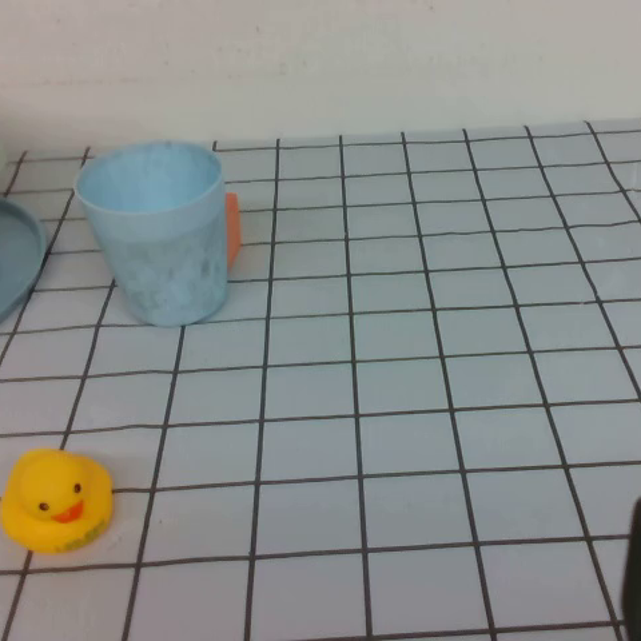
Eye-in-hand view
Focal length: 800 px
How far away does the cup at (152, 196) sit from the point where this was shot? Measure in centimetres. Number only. 46.0
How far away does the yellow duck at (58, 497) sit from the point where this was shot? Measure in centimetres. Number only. 32.0
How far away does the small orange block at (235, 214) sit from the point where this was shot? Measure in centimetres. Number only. 48.4
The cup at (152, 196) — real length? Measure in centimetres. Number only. 10.2
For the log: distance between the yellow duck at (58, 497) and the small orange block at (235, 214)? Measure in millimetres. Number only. 218
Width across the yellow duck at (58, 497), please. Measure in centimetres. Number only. 4.4
